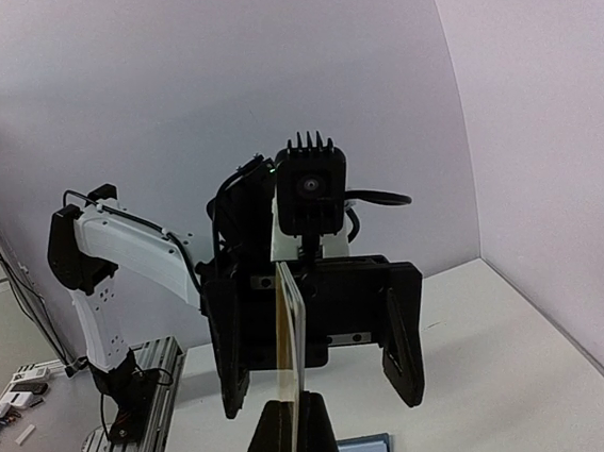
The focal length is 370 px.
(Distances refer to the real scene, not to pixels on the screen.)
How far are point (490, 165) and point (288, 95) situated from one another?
41.9cm

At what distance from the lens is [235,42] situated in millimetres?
597

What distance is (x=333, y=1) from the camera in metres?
0.591

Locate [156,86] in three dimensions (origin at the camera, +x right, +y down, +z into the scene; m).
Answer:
(-0.267, -0.258, 0.605)

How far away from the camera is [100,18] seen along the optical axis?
54.0 centimetres

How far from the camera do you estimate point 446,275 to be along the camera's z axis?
2.492 feet

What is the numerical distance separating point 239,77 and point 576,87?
54.6 centimetres

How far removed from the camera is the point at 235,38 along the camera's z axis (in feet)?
1.952

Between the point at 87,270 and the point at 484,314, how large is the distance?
2.155 feet

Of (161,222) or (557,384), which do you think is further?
(161,222)

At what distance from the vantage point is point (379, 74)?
2.137 feet

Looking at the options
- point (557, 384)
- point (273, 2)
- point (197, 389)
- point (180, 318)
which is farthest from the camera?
point (180, 318)

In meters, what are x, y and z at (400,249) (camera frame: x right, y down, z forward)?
(0.216, 0.051, 0.786)

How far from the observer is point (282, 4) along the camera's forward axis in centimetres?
58.3

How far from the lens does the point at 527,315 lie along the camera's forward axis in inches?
22.23

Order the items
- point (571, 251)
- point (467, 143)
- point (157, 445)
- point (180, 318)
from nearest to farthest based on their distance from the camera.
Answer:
point (571, 251) → point (157, 445) → point (467, 143) → point (180, 318)

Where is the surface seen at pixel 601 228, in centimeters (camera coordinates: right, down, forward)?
(41.6, 0.2, 39.2)

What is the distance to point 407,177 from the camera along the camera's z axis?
731mm

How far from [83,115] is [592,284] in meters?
0.929

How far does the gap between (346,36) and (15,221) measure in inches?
31.73

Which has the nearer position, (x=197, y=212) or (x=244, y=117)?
(x=244, y=117)

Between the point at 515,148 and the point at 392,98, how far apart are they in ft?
0.828
